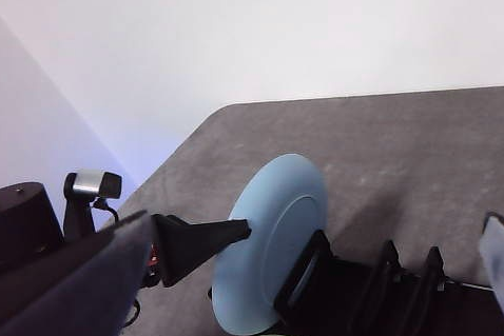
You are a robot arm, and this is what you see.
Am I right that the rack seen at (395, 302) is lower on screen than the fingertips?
yes
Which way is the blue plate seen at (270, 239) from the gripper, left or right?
left
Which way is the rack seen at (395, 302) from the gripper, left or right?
right
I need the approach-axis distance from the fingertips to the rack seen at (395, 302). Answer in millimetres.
around 289 mm
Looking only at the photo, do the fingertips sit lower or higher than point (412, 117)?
lower
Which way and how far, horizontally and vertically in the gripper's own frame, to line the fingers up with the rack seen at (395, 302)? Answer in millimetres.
right 82 mm; down 280 mm
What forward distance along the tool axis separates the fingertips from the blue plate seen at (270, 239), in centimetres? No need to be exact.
around 28 cm
